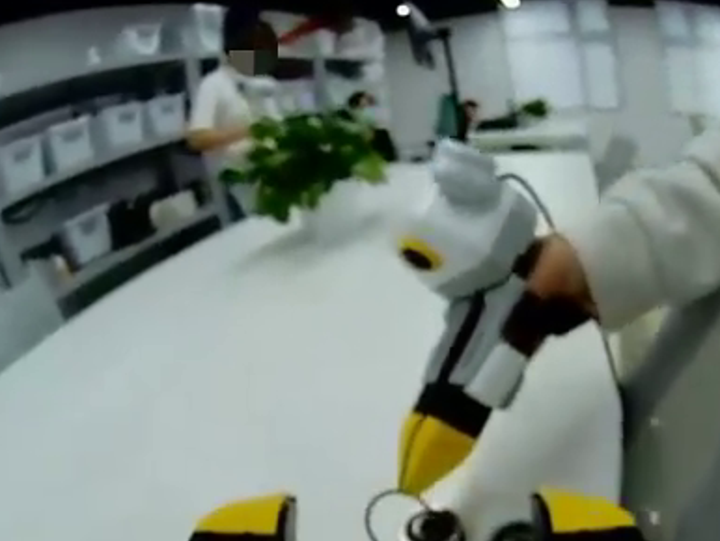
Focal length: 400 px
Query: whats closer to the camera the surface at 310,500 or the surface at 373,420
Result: The surface at 310,500
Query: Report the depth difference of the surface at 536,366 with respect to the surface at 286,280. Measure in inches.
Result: -14.8 inches
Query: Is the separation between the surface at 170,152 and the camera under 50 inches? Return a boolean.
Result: False
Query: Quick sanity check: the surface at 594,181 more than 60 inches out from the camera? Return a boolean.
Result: False
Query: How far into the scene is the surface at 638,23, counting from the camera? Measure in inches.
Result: 127.9 inches
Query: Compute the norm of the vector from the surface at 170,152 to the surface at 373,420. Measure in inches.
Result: 115.6 inches
